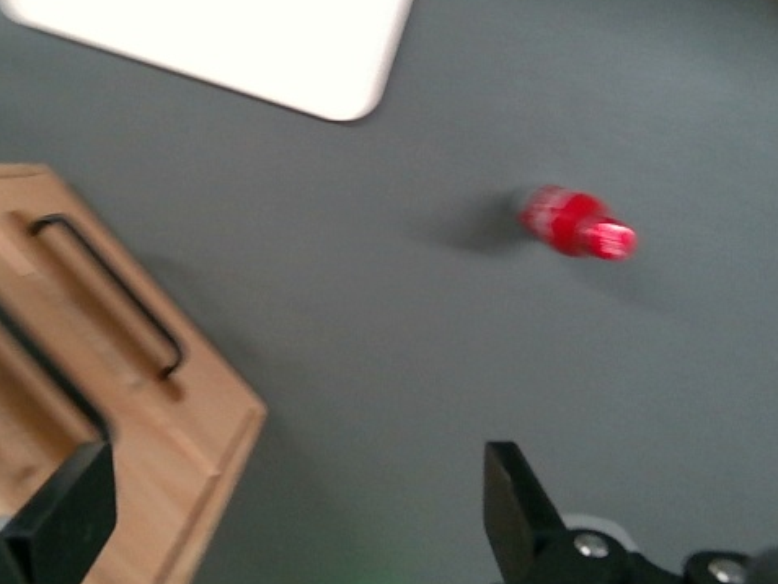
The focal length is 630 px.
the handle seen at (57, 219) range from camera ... 0.53 metres
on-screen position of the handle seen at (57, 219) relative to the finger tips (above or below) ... Above
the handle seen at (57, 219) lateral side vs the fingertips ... Left
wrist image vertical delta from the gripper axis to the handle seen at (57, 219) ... Up 0.02 metres
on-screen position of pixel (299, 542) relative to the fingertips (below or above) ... Below
